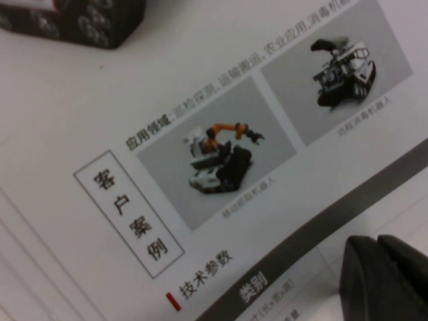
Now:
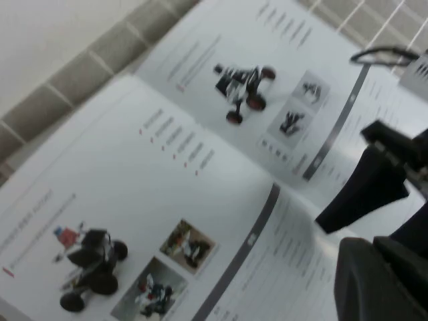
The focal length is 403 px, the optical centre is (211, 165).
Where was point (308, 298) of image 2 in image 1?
out of view
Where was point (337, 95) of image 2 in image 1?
out of view
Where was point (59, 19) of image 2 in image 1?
out of view
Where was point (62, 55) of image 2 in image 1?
out of view
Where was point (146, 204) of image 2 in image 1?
out of view
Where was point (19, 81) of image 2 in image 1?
out of view
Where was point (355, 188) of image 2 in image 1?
moved
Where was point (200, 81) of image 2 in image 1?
out of view
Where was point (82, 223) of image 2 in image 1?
out of view
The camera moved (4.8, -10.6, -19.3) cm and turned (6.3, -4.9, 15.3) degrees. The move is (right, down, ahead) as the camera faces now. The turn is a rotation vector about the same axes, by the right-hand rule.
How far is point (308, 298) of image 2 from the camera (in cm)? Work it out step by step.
In image 1: out of view, so can't triangulate
Depth by eye ≈ 32.8 cm
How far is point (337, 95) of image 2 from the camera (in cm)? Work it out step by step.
In image 1: out of view, so can't triangulate
Depth by eye ≈ 42.9 cm
